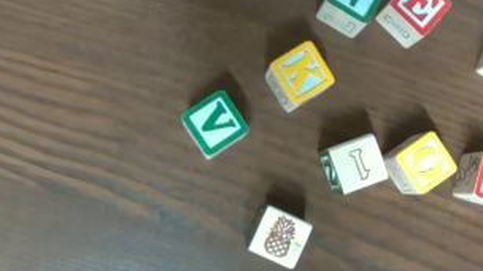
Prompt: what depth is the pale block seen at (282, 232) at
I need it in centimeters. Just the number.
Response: 31.0

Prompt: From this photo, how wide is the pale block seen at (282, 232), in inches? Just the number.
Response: 1.3

